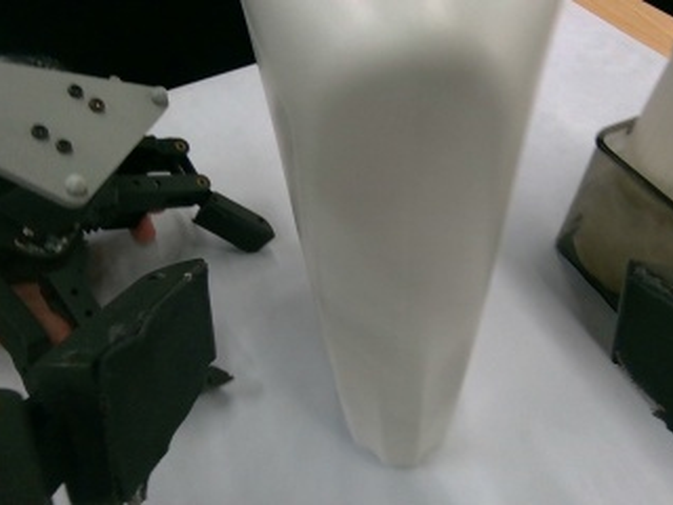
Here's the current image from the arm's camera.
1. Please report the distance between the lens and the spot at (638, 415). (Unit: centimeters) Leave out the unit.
19.3
